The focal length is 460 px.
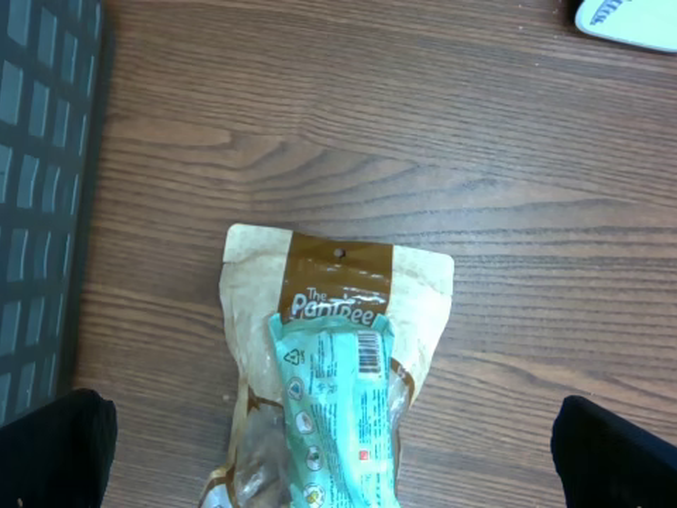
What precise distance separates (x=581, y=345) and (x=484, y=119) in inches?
6.64

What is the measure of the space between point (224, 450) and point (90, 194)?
0.20m

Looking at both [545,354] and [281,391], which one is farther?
[545,354]

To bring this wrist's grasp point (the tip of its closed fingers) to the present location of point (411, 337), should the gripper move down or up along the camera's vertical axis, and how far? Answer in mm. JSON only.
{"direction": "down", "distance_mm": 21}

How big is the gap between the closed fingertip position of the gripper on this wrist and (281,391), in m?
0.18

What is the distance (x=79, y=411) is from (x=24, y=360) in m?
0.19

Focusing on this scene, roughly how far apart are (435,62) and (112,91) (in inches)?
8.95

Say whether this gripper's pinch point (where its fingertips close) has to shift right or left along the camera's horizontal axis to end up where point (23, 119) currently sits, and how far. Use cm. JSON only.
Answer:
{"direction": "left", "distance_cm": 14.5}

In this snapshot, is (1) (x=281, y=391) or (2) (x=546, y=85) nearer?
(1) (x=281, y=391)

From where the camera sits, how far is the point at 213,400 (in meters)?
0.31

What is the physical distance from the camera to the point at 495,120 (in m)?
0.32

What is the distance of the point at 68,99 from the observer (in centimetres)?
24.8

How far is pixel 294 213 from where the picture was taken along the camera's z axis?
316mm

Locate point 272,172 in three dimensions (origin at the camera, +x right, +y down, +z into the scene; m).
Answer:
(-0.045, -0.056, 0.317)

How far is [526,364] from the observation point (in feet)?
1.03

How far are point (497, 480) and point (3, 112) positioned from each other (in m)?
0.36

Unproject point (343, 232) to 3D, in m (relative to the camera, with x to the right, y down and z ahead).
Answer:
(0.003, -0.015, 0.316)

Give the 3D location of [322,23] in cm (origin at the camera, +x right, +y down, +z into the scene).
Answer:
(-1.1, -16.1, 32.0)

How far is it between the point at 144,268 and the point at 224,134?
0.357ft

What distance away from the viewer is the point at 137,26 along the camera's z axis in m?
0.32

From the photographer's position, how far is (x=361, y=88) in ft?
1.04

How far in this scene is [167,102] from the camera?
0.32 m

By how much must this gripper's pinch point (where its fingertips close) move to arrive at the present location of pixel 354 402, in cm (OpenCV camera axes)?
(1.2, 5.2, 17.0)

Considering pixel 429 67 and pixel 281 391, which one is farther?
pixel 429 67

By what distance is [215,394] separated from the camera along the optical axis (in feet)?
1.03
